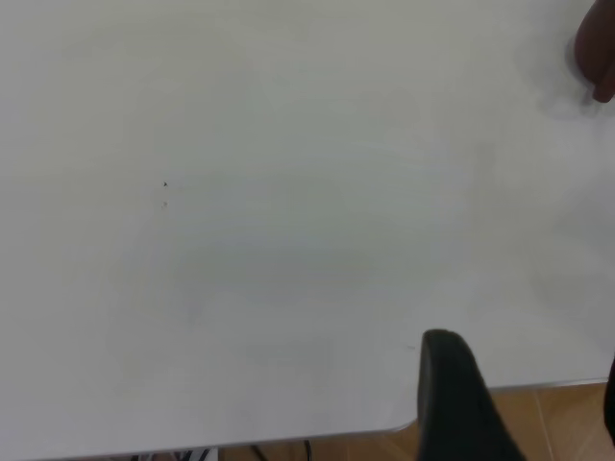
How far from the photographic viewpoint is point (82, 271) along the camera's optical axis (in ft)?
1.651

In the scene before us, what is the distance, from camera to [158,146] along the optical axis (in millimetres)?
555

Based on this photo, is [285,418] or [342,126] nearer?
[285,418]

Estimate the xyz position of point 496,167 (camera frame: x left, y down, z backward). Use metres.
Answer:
(-0.166, -0.064, -0.539)

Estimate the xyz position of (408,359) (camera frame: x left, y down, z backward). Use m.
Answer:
(-0.075, 0.097, -0.467)

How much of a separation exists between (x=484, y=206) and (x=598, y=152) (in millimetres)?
122

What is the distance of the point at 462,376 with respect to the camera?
0.337 feet

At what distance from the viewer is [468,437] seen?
85mm

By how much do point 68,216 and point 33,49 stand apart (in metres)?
0.205

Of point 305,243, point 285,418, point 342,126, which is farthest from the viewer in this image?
point 342,126

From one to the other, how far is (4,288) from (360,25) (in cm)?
42.2

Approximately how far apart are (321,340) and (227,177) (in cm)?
17.6

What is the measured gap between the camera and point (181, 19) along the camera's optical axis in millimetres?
622

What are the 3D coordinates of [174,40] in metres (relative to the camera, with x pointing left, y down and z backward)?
(0.143, -0.203, -0.610)

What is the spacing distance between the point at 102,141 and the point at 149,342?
20.5 cm

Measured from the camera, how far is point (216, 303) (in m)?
0.489

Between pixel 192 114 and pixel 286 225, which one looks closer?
pixel 286 225

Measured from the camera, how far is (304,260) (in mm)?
503

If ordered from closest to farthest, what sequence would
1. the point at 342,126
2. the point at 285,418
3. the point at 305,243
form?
the point at 285,418 < the point at 305,243 < the point at 342,126

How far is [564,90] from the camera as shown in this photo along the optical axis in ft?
1.887

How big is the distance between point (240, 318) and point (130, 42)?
1.056 ft

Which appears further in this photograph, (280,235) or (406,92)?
(406,92)

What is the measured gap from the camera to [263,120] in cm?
56.6
